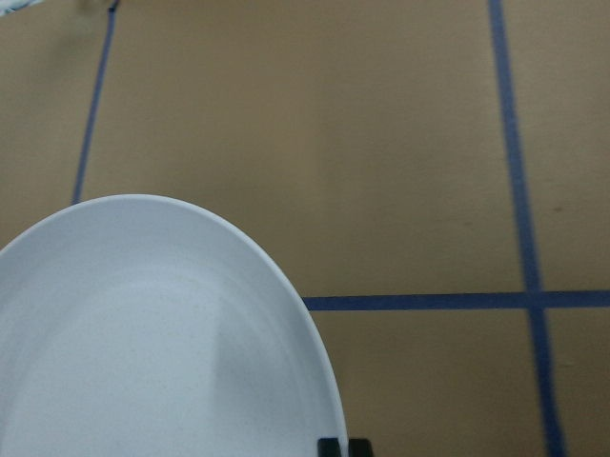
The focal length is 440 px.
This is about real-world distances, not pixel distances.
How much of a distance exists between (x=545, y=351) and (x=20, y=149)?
1.793 ft

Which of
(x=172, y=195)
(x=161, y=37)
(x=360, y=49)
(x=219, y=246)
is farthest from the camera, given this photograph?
(x=161, y=37)

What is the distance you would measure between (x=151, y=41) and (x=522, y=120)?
38.0cm

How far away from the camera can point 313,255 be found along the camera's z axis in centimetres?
33.1

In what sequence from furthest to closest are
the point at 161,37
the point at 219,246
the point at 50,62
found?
the point at 50,62, the point at 161,37, the point at 219,246

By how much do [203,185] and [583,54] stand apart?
1.006ft

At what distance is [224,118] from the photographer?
1.323 feet

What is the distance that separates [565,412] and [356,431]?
0.12 m

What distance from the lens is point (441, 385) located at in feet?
0.90

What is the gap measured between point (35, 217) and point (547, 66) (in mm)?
484

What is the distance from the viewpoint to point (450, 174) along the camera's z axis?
1.026ft

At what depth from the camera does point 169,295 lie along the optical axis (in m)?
0.20

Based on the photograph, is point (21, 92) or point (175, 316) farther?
point (21, 92)

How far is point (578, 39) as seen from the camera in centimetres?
30.9

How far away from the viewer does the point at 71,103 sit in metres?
0.49

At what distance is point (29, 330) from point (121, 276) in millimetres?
54

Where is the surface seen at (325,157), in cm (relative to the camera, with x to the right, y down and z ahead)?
(1.5, -5.6, 35.3)

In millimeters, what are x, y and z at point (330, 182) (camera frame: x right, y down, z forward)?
(19, -35, 345)

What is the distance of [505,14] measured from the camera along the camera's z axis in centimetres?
33.5

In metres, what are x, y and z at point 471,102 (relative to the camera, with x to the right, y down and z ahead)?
(0.121, -0.092, 0.324)

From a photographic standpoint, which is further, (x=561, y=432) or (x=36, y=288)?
(x=561, y=432)

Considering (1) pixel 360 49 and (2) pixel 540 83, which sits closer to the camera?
(2) pixel 540 83

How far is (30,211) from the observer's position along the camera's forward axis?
1.510ft
